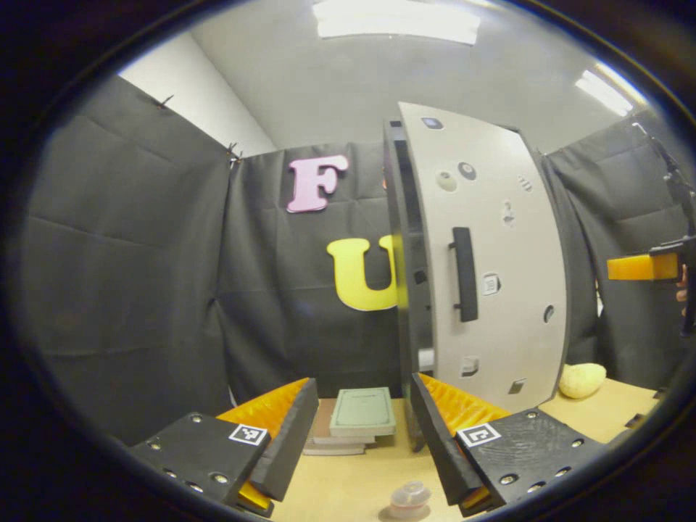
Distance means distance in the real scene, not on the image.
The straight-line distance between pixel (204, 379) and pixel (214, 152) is 134.7 centimetres.
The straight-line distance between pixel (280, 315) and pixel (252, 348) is 22.8 centimetres.
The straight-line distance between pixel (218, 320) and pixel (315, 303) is 48.8 centimetres.
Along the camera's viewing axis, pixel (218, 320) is 92.8 centimetres out.
